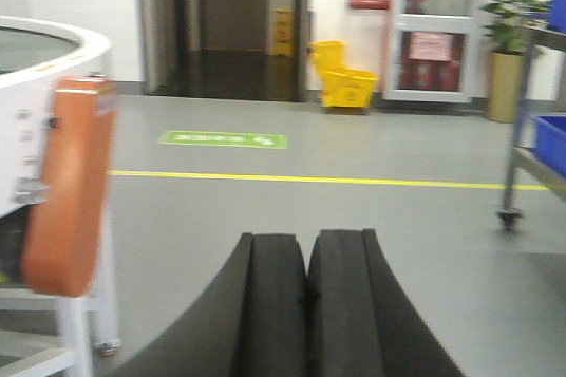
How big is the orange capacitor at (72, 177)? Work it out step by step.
Actual size ≈ 42.2 cm
Opposite edges: (53, 294), (89, 77)
Apparent size = sqrt((89 - 53)^2 + (294 - 77)^2) = 220 px
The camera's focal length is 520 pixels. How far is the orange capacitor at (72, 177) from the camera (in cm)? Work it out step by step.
Distance from the camera = focal length * actual size / apparent size = 520 * 42.2 / 220 = 99.7 cm
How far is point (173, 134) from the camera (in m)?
3.374
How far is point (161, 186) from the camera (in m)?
2.568
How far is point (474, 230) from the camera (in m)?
2.296
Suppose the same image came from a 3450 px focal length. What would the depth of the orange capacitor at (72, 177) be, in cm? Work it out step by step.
Distance from the camera = focal length * actual size / apparent size = 3450 * 42.2 / 220 = 661.8 cm
